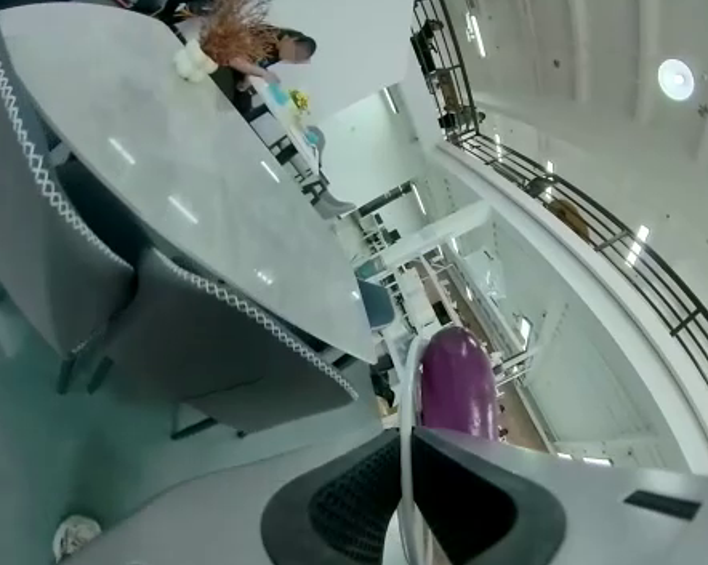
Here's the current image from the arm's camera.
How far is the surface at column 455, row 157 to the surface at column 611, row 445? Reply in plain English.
5.5 m
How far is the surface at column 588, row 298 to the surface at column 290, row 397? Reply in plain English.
2.7 m
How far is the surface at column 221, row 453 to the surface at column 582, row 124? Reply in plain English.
6.8 m
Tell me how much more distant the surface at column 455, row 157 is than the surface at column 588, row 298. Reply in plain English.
It's 2.4 m farther away.
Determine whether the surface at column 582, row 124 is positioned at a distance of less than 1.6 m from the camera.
no
